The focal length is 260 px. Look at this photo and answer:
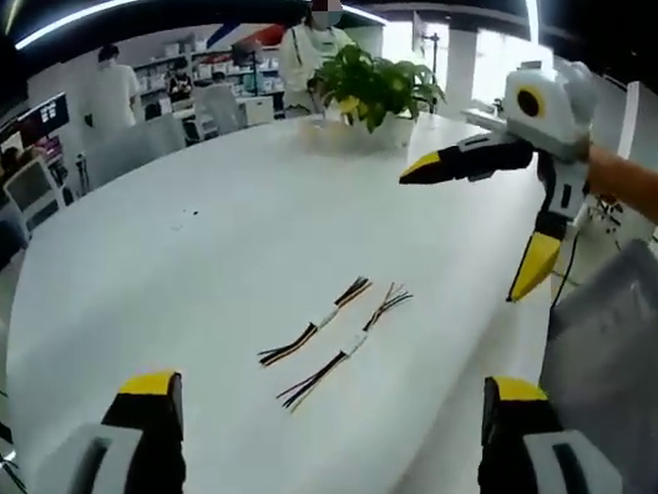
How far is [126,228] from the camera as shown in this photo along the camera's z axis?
0.430 m

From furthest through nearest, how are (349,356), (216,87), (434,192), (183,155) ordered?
(216,87)
(183,155)
(434,192)
(349,356)

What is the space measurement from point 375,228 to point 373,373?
24.5 cm

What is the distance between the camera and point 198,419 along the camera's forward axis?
175 mm

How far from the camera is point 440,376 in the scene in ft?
0.702

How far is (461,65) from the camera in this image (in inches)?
144.55

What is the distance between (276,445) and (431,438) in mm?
131

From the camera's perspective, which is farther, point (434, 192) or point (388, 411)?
point (434, 192)

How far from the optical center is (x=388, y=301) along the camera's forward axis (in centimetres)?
29.4

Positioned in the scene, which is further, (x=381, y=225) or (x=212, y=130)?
(x=212, y=130)

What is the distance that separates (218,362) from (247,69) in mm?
5458

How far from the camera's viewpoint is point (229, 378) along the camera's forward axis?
214 millimetres

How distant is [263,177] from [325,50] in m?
1.318

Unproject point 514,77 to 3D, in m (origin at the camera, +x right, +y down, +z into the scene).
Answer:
(0.147, -0.139, 0.138)

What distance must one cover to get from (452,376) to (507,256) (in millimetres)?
253

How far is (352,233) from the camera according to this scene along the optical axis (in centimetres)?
40.2

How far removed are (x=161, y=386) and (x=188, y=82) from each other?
5401mm

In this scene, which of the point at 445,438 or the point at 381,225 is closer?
the point at 445,438

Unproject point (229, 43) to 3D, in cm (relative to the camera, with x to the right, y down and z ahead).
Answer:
(-196.7, -399.5, 368.3)

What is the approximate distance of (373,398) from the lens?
0.201m

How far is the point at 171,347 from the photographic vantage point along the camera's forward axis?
0.234 metres

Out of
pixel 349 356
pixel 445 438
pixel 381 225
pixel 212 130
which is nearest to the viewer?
pixel 445 438

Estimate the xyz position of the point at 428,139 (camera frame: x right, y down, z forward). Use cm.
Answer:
(40.7, -45.2, 96.7)
